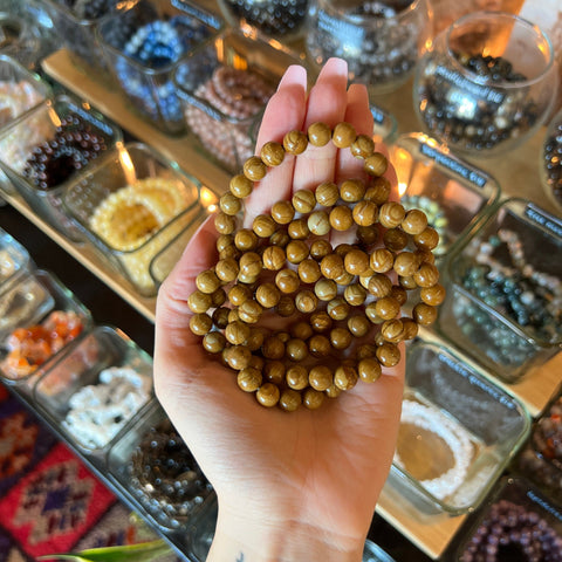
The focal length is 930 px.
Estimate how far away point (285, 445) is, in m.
0.612
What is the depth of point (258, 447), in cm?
60.3
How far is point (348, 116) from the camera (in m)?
0.638
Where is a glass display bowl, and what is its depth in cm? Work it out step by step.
Location: (486, 83)
Endpoints: (437, 137), (536, 27)
Size in the image = √((536 - 437)² + (137 - 27)²) = 148 px
Actual size ≈ 11.3 cm
Distance = focal length × actual size / size in the image = 930 × 11.3 / 148 = 71.0 cm
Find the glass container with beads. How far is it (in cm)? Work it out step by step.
Location: (452, 431)
Endpoints: (440, 340), (454, 513)
Size in the image = √((454 - 440)² + (513 - 340)²) = 174 px
Actual size ≈ 13.7 cm
Distance = focal length × actual size / size in the image = 930 × 13.7 / 174 = 73.2 cm
